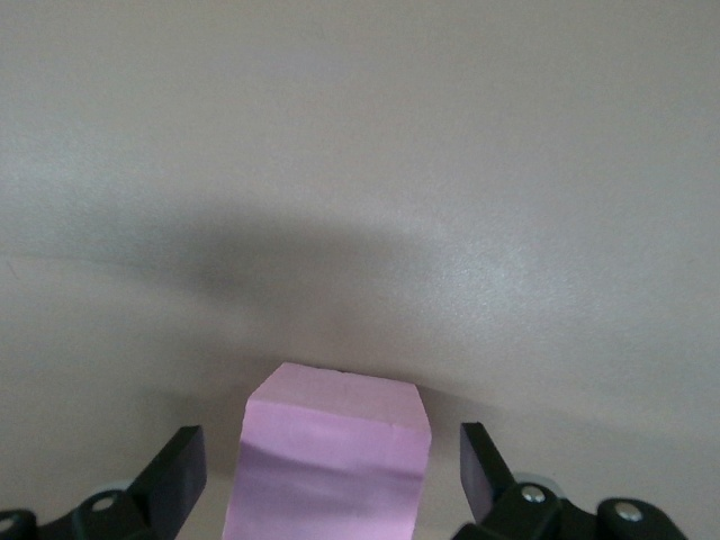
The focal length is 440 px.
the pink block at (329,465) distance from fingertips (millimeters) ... 19
